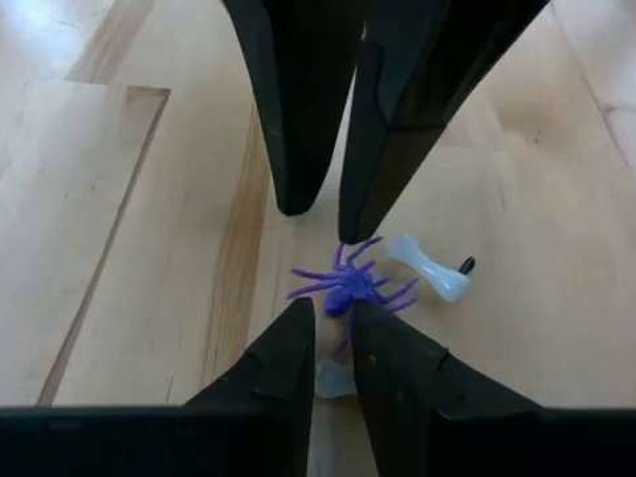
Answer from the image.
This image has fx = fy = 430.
Is the camera more than 10 inches away from pixel (138, 84)? Yes or no?
no
Need depth of pixel (202, 104) from the camera.
It's about 6.5 inches away.
Identify the one closer to the camera: pixel (530, 416) or pixel (516, 186).
Closer: pixel (530, 416)
What's the as-the-crow-flies distance from pixel (202, 104) to pixel (530, 416)?
About 6.1 inches, straight-line.
Is pixel (309, 155) more than 12 inches from where the picture was taken? Yes or no?
no
